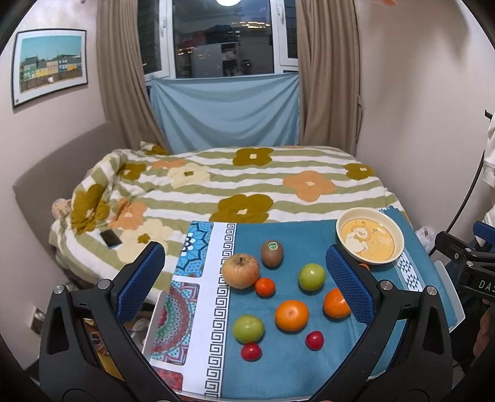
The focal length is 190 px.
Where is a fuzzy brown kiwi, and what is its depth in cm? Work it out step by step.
Position in the image: (271, 254)
Edge pixels: (260, 254), (283, 254)
Size in the image = 283 - 260 = 23 px
True size ~ 4.9 cm
Distance = focal length * true size / size in the image = 190 * 4.9 / 23 = 40.5 cm
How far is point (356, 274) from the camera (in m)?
0.077
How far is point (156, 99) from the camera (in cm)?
143.5
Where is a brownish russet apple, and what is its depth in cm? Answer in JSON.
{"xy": [240, 271], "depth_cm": 32.2}
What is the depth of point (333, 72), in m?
1.224
